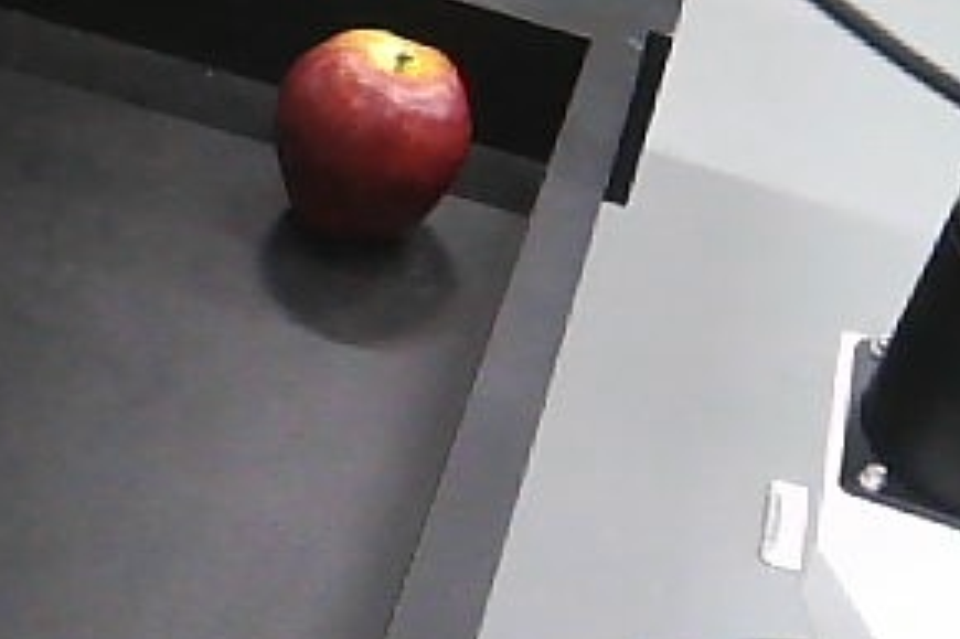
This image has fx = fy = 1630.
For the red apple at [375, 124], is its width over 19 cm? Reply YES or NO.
NO
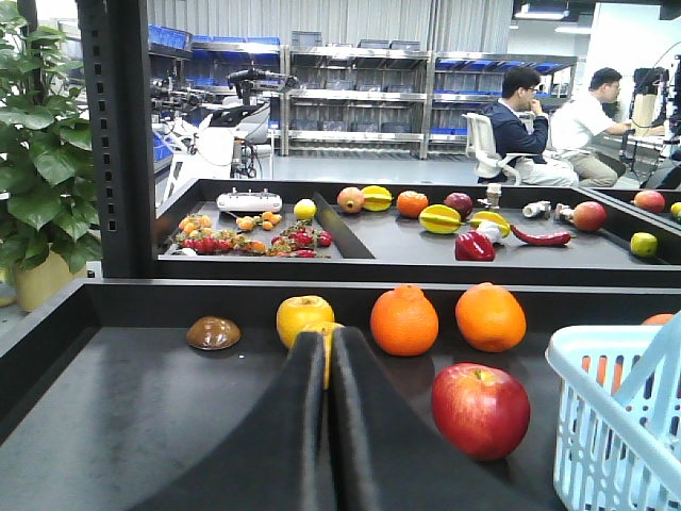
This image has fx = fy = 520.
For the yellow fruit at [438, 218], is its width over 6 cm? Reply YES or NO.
YES
